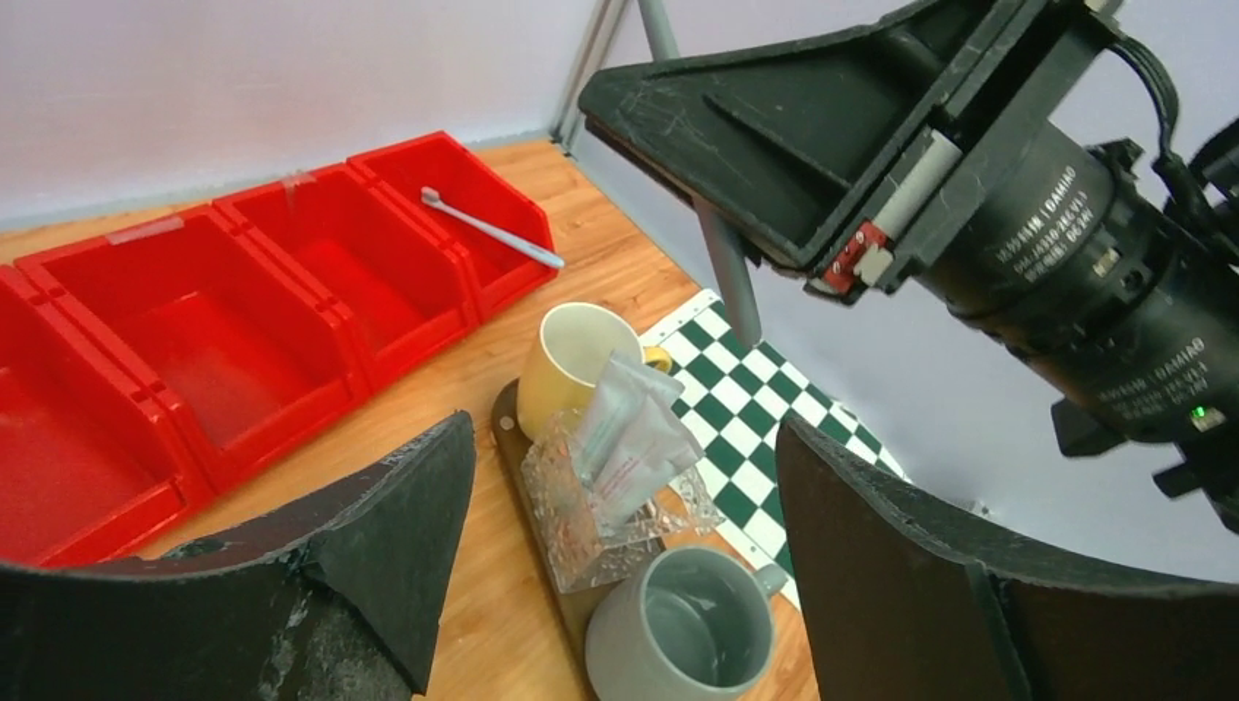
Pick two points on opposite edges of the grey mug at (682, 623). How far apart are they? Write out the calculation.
Real span ≈ 11.6 cm
Endpoints: (591, 623), (772, 623)
Span in the image = 772 - 591 = 181 px
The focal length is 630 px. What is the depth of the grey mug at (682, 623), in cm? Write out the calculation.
Depth = focal length * real span / span in the image = 630 * 11.6 / 181 = 40.4 cm
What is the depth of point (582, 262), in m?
0.720
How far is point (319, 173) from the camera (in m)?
0.527
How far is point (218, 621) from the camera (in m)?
0.055
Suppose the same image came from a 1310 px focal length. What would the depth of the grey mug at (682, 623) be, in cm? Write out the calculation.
Depth = focal length * real span / span in the image = 1310 * 11.6 / 181 = 84.0 cm
